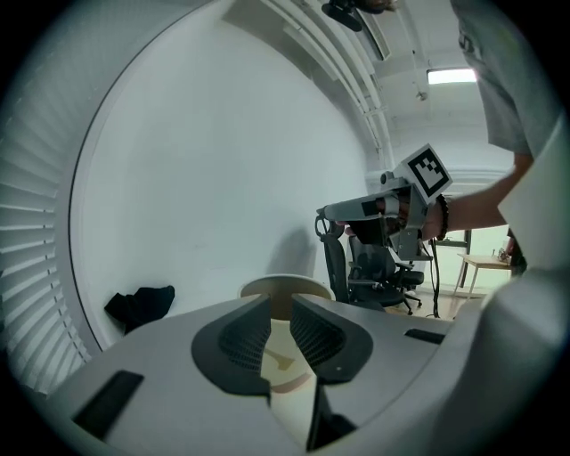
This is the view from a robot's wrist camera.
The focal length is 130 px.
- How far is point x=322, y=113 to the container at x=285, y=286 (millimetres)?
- 1629 mm
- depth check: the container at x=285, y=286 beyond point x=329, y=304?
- Yes
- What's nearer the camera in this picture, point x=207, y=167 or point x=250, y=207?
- Point x=207, y=167
